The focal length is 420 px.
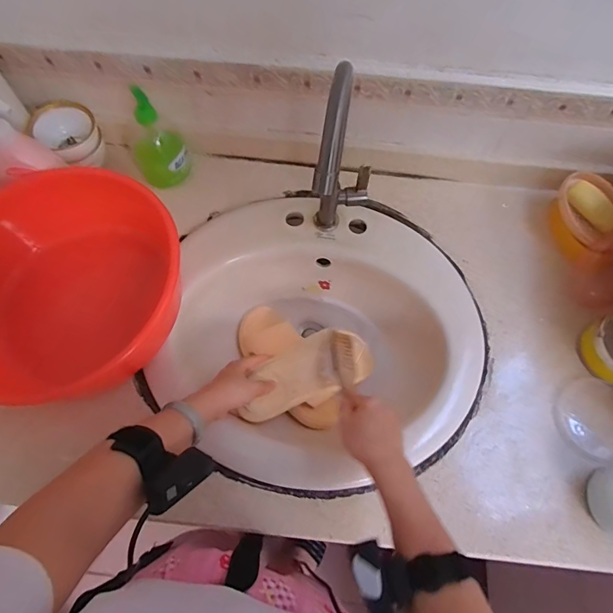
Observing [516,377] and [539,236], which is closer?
[516,377]

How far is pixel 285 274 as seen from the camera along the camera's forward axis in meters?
0.720

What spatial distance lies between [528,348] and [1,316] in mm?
780

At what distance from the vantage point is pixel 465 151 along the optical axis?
69.1 centimetres

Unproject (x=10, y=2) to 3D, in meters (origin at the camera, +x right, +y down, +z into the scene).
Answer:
(-0.413, -0.424, 0.588)

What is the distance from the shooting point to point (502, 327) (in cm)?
63.9

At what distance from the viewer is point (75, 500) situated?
0.351m

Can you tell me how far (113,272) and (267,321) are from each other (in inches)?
10.46

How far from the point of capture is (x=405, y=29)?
56.5cm

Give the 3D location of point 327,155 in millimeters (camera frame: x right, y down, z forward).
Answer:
(19, -135, 375)

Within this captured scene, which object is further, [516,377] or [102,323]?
[102,323]

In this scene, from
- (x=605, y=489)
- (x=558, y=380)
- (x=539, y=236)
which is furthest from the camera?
(x=539, y=236)

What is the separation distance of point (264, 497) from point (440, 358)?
31.4 cm

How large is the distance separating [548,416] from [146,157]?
2.423ft

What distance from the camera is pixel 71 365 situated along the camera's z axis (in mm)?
678

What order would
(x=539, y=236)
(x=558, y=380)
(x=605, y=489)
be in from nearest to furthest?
(x=605, y=489), (x=558, y=380), (x=539, y=236)

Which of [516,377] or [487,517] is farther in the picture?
[516,377]

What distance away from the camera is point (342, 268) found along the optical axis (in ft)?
2.359

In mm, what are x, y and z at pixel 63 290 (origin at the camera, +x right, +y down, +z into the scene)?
(-387, -26, 671)

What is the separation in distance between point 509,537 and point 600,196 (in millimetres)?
516

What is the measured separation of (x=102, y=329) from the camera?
70.4 centimetres

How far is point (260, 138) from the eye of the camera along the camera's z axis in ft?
2.372

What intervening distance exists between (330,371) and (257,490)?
0.186 metres
